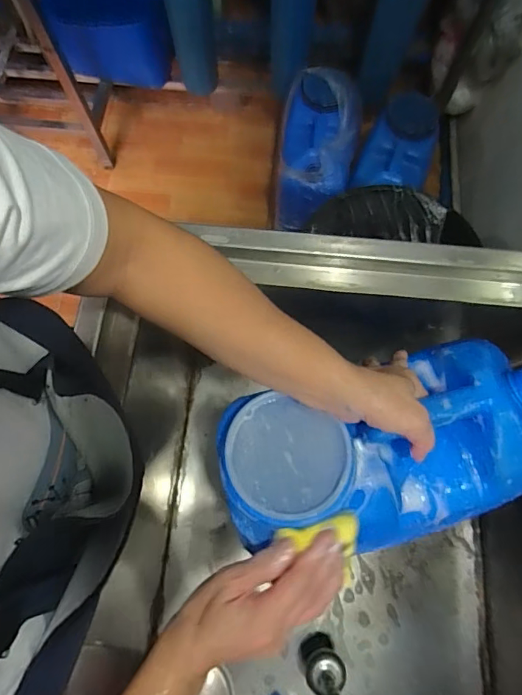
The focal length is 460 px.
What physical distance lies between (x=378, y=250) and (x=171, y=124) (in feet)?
4.289

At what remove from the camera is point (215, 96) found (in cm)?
151.6

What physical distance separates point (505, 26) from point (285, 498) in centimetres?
121.0

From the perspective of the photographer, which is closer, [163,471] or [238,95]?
[163,471]

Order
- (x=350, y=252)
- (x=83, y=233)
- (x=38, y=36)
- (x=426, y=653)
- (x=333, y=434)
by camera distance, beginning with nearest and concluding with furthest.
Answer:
(x=83, y=233), (x=333, y=434), (x=350, y=252), (x=426, y=653), (x=38, y=36)

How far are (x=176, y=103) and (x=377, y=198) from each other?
3.114 ft

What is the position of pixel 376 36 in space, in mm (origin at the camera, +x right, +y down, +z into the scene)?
(283, -767, 1056)

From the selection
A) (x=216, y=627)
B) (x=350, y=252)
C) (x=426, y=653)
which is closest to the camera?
(x=216, y=627)

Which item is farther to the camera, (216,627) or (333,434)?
(333,434)

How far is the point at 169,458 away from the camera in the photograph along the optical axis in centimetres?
82.9

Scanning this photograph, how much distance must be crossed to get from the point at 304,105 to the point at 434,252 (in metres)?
0.784

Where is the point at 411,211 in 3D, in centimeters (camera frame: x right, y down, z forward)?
(30.8, -28.1, 92.0)

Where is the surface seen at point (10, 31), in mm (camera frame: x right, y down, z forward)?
(-769, -969, 1309)

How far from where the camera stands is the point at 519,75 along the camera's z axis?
43.04 inches

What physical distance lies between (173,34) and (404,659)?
1.430 meters

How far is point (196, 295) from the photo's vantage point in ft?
1.157

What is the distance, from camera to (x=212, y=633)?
14.53 inches

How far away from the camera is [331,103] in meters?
1.060

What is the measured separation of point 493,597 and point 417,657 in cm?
14.9

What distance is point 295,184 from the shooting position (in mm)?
1057

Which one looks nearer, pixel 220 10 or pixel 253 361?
pixel 253 361

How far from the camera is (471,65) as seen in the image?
46.12 inches

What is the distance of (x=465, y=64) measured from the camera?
118.0 centimetres
